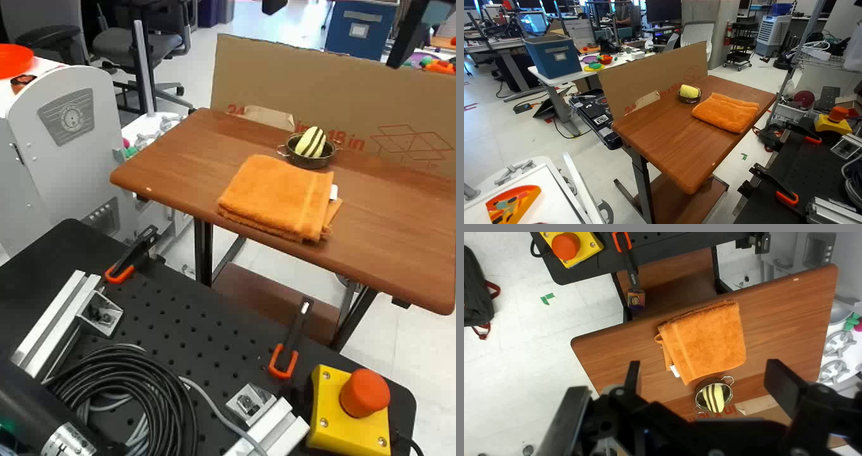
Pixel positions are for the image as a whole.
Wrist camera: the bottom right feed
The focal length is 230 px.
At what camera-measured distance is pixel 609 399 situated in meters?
0.112

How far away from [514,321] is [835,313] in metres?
1.506

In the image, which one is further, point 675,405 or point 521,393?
point 521,393

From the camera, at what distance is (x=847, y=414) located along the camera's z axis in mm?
111

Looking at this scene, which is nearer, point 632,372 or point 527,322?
point 632,372

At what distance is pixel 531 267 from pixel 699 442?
128.8cm

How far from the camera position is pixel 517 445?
189.2cm

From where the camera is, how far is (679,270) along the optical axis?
1.128 m

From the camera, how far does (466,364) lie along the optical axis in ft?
4.548

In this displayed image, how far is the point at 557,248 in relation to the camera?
381 millimetres

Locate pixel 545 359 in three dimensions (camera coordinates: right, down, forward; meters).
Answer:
(-0.735, 0.096, 1.438)

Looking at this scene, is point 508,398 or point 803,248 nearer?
point 803,248

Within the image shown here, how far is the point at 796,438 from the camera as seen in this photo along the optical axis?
0.246ft

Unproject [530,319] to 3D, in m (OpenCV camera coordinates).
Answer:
(-0.728, -0.139, 1.267)

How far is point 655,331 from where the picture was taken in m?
0.528

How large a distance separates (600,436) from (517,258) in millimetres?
1252

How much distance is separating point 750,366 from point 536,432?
1.854 meters
